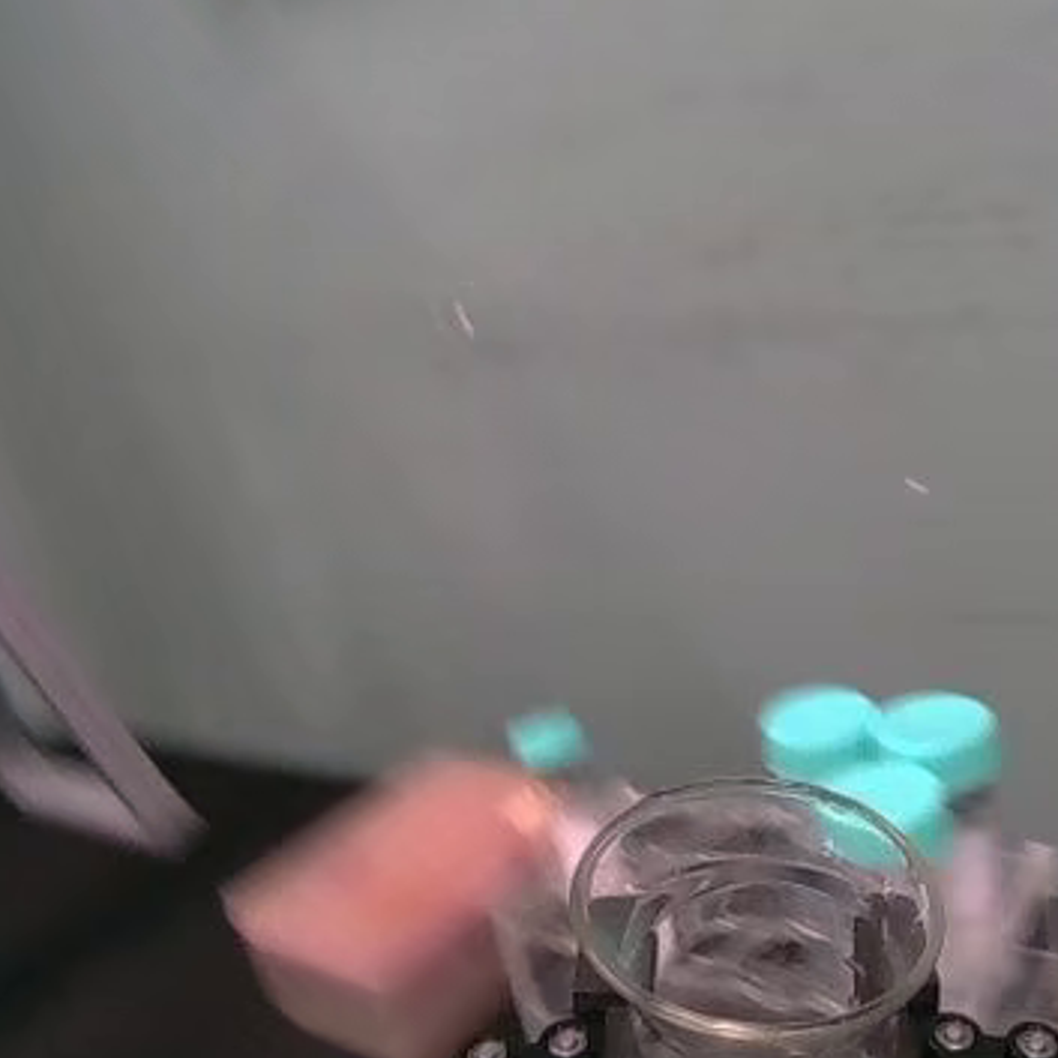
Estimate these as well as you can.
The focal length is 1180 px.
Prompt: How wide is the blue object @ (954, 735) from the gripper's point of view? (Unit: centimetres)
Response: 3.5

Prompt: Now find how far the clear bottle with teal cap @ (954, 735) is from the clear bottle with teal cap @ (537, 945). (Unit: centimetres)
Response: 15.7

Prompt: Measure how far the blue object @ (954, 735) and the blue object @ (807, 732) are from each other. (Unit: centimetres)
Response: 4.1

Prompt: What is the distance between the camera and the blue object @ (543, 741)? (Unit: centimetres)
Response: 37.4

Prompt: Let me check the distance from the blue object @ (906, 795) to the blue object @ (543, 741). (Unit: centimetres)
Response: 12.6

